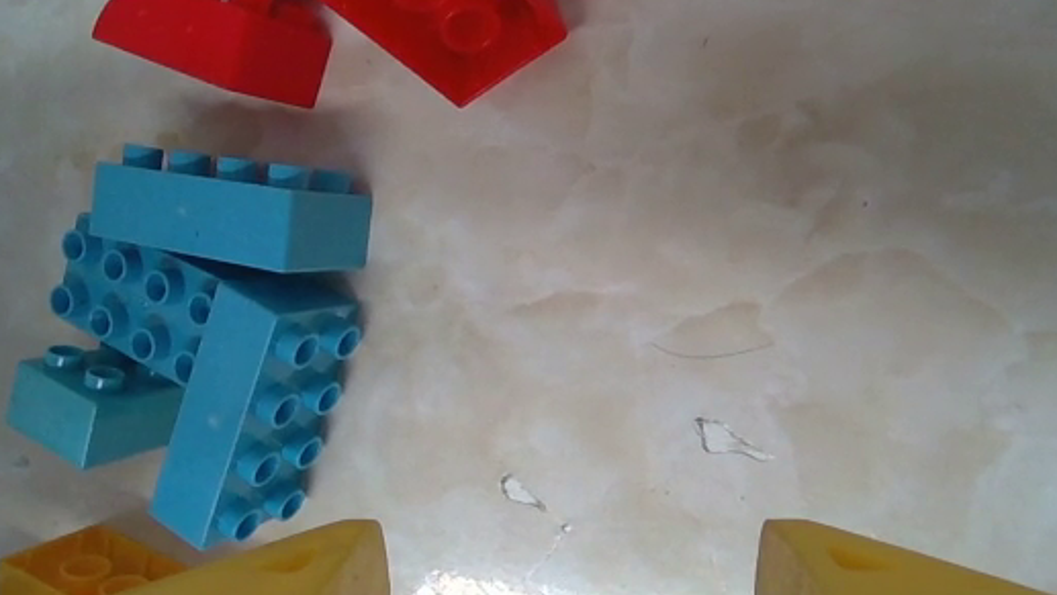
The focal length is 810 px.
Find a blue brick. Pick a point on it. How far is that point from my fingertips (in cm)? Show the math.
Where the fingertips would meet: at (572, 560), depth ≈ 9.3 cm
Blue brick: at (236, 211), depth ≈ 18.6 cm
Forward = object depth - fingertip depth = 18.6 - 9.3 = 9.3 cm
Right of the fingertips ≈ -7.7 cm
Down from the fingertips ≈ -4.6 cm
Total distance = √(forward² + right² + down²) = √(9.3² + (-7.7)² + (-4.6)²) = 12.9 cm
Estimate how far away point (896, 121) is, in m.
0.163
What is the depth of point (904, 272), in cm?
16.3
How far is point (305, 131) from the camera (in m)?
0.217
